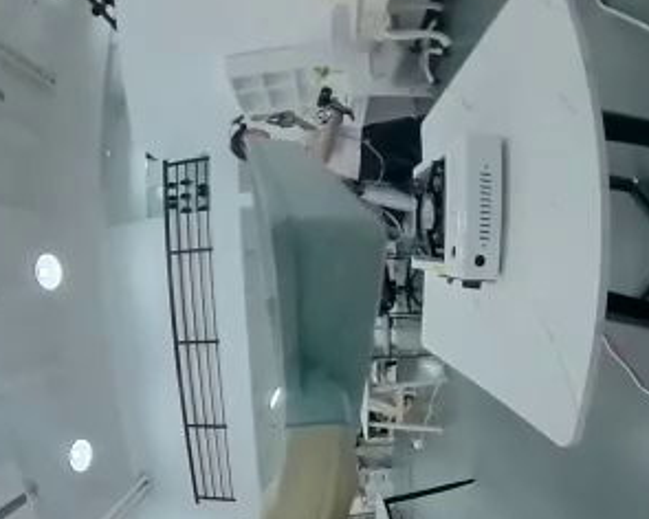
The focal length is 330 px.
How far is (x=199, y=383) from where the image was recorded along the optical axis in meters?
4.85

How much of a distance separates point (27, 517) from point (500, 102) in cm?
583.2

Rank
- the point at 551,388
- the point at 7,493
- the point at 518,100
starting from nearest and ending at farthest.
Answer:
the point at 551,388 → the point at 518,100 → the point at 7,493

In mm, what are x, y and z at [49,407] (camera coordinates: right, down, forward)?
(-3937, 1871, 3444)

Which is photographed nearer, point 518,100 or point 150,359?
point 518,100

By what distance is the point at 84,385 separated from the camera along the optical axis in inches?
164.03

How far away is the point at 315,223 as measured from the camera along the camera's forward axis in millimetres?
93

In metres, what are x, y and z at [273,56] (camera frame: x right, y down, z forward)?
(-0.404, -1.837, 2.906)

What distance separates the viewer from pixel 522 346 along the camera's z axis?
0.50 metres

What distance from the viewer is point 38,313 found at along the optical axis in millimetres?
3720

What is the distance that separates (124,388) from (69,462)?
5.370 feet

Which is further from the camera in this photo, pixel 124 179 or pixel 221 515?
pixel 124 179

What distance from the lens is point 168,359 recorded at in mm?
4894

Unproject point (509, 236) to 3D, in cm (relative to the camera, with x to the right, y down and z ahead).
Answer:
(32.2, -5.3, 56.7)

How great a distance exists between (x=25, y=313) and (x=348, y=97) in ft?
15.72

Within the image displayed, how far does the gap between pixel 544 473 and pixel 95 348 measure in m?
5.97

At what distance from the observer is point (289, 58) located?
2.94 meters

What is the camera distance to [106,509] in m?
3.76

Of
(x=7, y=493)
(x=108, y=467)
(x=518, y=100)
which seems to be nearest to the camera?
(x=518, y=100)

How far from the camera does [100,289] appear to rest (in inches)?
197.52

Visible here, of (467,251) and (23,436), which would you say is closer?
(467,251)

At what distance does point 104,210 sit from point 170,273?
77.14 inches

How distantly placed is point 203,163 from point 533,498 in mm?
5502
